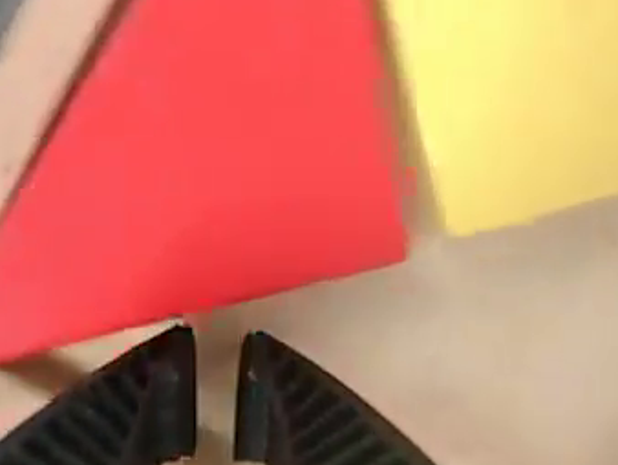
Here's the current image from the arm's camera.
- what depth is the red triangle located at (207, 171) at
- 11.1 cm
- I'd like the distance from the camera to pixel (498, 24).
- 10.8 cm
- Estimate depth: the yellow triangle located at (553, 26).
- 10.8 cm
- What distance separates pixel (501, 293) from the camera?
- 12.5 cm
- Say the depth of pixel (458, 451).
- 13.1 cm
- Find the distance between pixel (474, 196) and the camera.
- 11.3 cm
